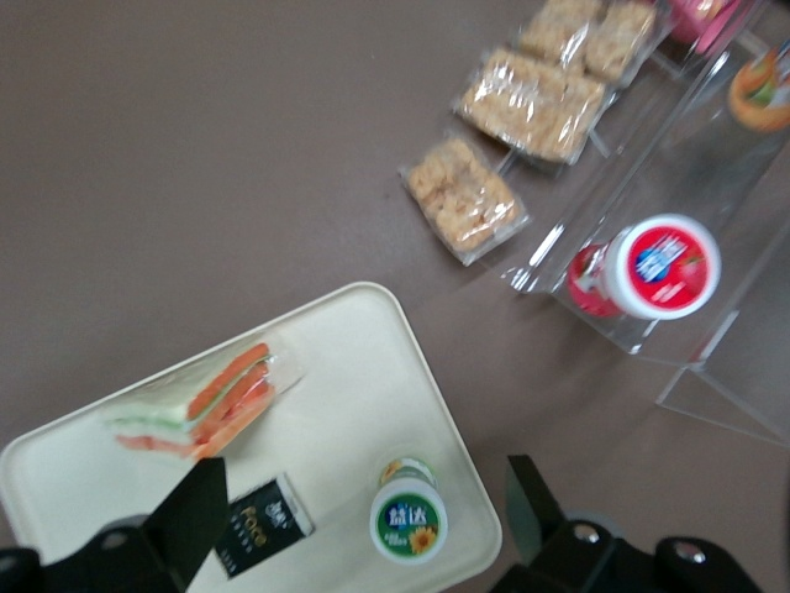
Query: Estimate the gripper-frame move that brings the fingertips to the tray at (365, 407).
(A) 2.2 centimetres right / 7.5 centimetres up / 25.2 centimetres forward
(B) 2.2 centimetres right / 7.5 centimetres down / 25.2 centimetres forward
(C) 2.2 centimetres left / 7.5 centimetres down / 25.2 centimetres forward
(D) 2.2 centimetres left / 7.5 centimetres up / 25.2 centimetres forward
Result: C
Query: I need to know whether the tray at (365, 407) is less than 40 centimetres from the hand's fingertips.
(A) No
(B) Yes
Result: B
